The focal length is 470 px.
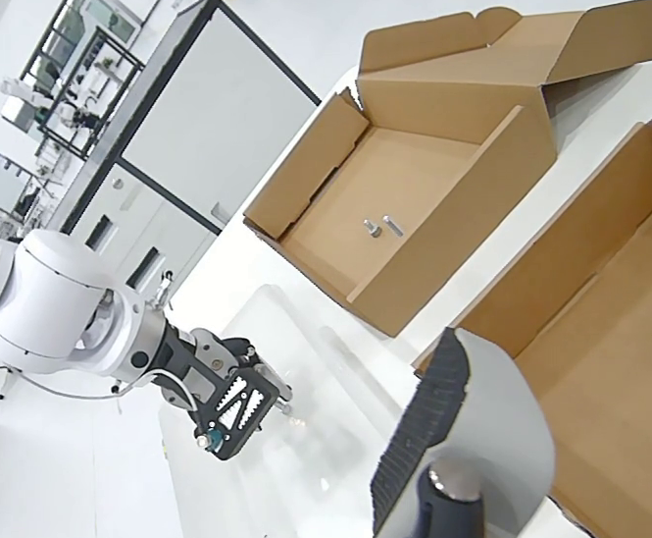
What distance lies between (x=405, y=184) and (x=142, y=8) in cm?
557.0

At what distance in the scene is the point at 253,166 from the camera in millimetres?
1158

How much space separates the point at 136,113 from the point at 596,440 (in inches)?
39.43

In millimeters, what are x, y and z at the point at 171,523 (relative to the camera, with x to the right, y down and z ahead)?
(-548, 912, 1505)

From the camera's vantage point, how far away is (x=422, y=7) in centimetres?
247.5

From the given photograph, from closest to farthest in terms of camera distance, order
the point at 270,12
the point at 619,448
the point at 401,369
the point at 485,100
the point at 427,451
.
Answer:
1. the point at 427,451
2. the point at 619,448
3. the point at 401,369
4. the point at 485,100
5. the point at 270,12

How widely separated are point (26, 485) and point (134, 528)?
1.589m

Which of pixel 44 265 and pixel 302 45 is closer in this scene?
pixel 44 265

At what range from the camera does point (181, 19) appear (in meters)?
1.129

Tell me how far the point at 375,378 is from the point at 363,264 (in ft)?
0.487

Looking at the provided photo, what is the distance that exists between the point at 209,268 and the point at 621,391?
0.672m

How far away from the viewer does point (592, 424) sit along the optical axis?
1.047 ft

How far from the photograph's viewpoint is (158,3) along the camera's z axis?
16.229 feet

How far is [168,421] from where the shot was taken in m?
0.480

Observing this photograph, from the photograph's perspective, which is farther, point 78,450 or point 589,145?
point 78,450

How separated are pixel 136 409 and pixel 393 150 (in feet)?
6.533

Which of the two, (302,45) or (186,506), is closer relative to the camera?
(186,506)

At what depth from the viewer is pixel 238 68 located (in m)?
1.062

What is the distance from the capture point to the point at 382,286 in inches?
17.38

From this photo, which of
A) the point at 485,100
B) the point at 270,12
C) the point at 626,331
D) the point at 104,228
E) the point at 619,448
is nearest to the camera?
the point at 619,448

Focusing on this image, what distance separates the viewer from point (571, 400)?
1.105ft

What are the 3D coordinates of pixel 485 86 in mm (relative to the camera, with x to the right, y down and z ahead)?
(137, -161, 485)

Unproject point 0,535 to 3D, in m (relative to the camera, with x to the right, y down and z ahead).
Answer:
(-2.097, 1.717, 2.445)
